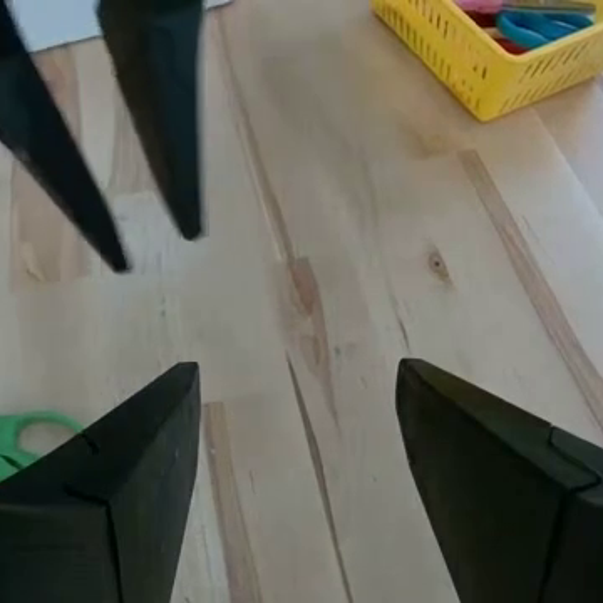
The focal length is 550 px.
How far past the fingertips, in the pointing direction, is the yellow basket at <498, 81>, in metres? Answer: 0.212
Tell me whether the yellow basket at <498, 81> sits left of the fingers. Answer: no
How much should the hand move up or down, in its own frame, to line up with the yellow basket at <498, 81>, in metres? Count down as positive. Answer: -0.062
